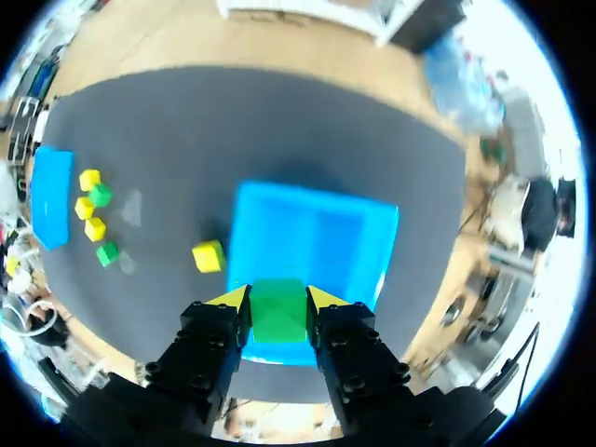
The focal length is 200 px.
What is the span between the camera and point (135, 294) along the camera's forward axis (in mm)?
270

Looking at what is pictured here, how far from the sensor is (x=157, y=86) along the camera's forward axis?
22.1 cm

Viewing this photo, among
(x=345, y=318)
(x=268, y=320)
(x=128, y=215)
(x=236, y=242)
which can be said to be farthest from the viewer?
(x=128, y=215)

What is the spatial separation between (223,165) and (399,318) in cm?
39.5

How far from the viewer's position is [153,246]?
0.257 metres

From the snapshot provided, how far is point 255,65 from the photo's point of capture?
225 millimetres

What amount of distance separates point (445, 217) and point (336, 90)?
27.7cm

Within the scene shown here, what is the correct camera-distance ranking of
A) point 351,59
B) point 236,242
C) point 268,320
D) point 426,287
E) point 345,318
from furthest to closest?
1. point 426,287
2. point 351,59
3. point 236,242
4. point 268,320
5. point 345,318

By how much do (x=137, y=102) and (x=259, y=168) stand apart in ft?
0.854

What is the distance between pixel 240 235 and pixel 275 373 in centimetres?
31.5

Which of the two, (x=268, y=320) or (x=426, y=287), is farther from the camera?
(x=426, y=287)

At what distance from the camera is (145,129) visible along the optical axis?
23.1 cm

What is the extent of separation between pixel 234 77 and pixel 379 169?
24.9 cm

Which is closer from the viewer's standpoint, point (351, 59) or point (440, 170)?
point (351, 59)

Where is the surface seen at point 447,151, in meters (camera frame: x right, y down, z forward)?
(0.287, -0.117, 0.248)

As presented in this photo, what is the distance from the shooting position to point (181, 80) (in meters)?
0.223

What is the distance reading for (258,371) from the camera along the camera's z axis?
29.7 cm

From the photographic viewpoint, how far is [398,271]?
0.271 metres

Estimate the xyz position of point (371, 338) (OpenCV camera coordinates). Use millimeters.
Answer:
(35, 50, 64)

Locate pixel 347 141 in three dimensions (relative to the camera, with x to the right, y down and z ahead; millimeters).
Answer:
(84, -103, 245)

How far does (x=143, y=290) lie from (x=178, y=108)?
0.311 m

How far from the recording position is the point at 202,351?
0.185 feet

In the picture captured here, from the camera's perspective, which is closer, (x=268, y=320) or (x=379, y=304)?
(x=268, y=320)
